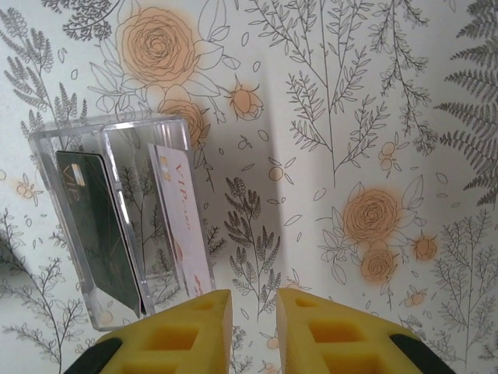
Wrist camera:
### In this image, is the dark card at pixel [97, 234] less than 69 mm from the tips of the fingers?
No

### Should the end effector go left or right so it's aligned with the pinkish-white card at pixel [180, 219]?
Left

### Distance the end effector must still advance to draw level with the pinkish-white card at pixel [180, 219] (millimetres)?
53 mm

